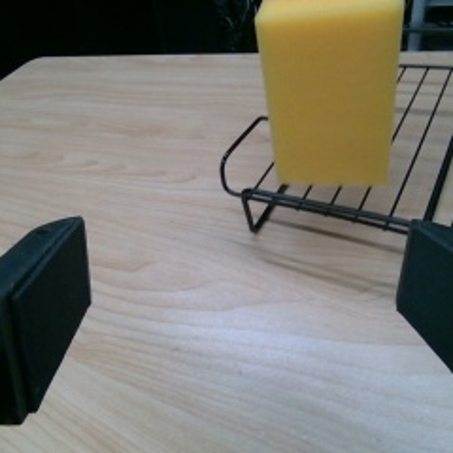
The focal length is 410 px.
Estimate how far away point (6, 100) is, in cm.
59.8
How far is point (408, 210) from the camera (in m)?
0.281
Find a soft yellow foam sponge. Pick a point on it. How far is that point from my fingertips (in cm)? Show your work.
Where the fingertips would meet: at (243, 250), depth ≈ 11.2 cm
Soft yellow foam sponge: at (329, 40), depth ≈ 20.0 cm
Forward = object depth - fingertip depth = 20.0 - 11.2 = 8.8 cm
Right of the fingertips ≈ 4.9 cm
Down from the fingertips ≈ -9.8 cm
Straight-line distance = sqrt(forward^2 + right^2 + down^2) = sqrt(8.8^2 + 4.9^2 + (-9.8)^2) = 14.1 cm
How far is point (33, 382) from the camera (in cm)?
6.9
